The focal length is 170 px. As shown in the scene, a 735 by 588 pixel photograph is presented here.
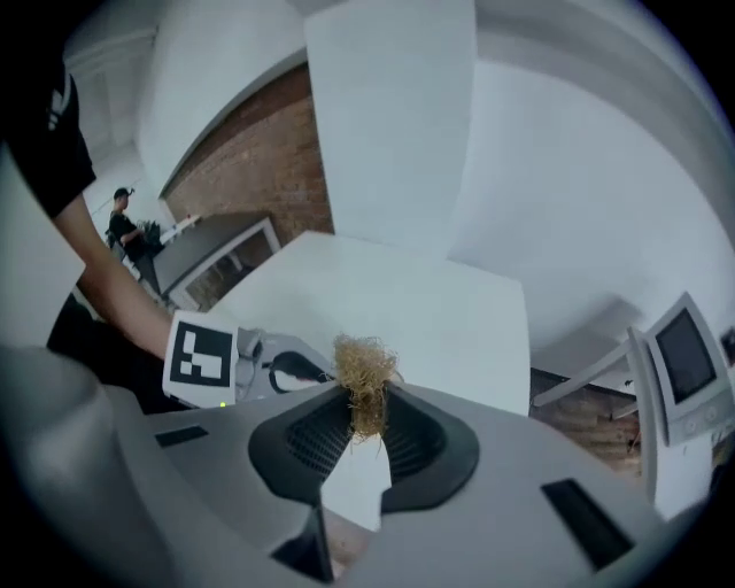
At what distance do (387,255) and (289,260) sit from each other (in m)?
0.331

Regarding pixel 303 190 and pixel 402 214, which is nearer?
pixel 402 214

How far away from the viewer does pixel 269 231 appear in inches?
41.74

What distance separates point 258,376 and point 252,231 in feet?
3.730

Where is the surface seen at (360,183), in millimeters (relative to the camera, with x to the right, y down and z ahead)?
(-27, -335, 464)

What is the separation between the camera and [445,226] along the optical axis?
1.439 ft

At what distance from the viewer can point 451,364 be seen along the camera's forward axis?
0.286 meters

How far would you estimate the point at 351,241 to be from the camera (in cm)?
59.4

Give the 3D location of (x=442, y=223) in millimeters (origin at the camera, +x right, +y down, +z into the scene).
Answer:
(202, -198, 435)

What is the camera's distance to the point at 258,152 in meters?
0.711

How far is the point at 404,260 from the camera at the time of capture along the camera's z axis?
0.497 metres

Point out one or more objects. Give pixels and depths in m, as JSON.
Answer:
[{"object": "scrubber", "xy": [365, 365], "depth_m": 0.101}]

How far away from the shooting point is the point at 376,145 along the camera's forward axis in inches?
14.36

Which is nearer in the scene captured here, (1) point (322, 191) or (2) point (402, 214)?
(2) point (402, 214)

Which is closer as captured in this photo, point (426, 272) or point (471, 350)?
point (471, 350)

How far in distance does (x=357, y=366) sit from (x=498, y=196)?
25.33 inches

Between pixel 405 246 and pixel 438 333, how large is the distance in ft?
1.034

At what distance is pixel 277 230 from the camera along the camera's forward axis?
112.2 centimetres
